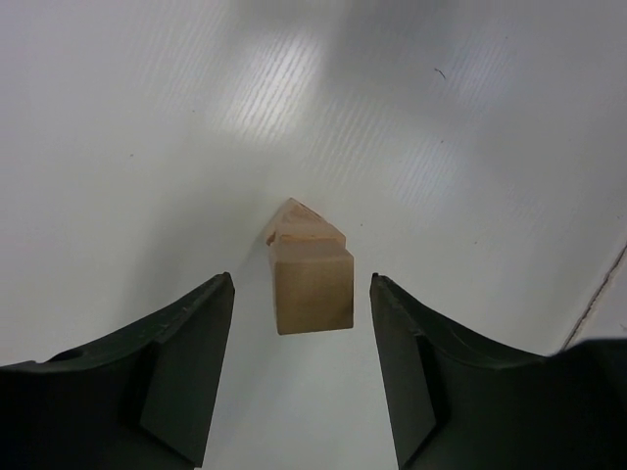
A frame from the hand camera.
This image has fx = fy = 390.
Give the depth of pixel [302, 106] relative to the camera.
27.0 centimetres.
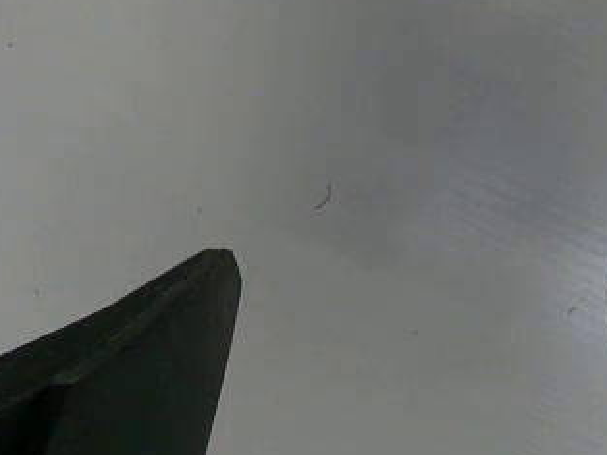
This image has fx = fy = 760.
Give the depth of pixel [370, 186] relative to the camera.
25.2 centimetres.
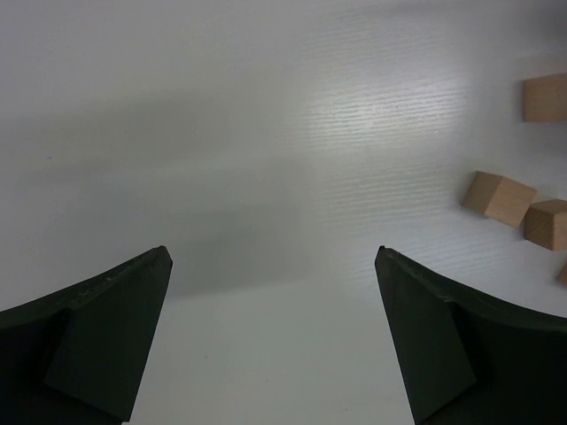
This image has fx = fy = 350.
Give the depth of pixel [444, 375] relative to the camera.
8.8 centimetres.
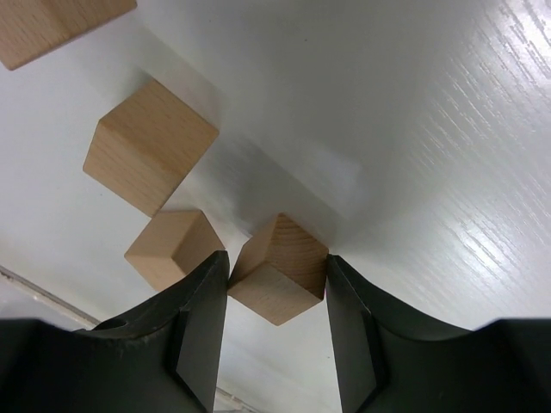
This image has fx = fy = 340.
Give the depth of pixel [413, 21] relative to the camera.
8.3 centimetres.
